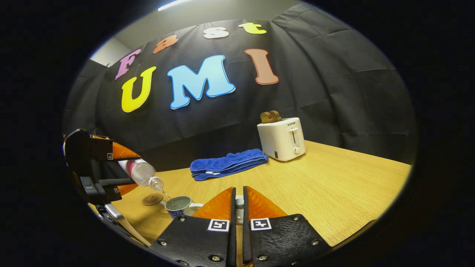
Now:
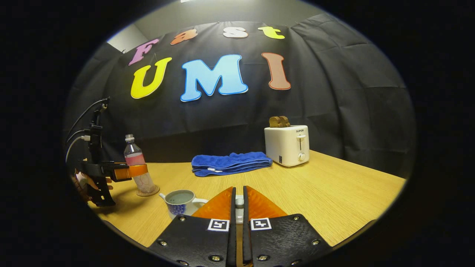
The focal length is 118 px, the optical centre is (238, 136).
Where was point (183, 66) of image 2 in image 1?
[168, 73]
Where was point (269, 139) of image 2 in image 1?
[263, 136]
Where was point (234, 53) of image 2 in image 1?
[217, 54]
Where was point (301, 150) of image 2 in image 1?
[295, 142]
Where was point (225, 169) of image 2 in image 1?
[222, 171]
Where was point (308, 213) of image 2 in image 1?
[306, 209]
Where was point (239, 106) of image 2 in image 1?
[228, 107]
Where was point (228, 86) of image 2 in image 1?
[215, 88]
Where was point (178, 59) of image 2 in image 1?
[162, 67]
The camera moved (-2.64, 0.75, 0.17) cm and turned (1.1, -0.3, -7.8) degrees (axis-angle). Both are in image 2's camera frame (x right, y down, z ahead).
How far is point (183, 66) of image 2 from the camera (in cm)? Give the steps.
Same point in image 1: (168, 73)
Lens distortion: too large to triangulate
Depth by eye ≈ 56.4 cm
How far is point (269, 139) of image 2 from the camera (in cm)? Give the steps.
Same point in image 1: (263, 136)
Lens distortion: small
Corrected for the turn = (263, 136) rotated by (-1.1, 0.3, 7.8) degrees = (263, 142)
Shift in x = 263 − 269 = -6 px, too small to triangulate
Depth by eye ≈ 53.8 cm
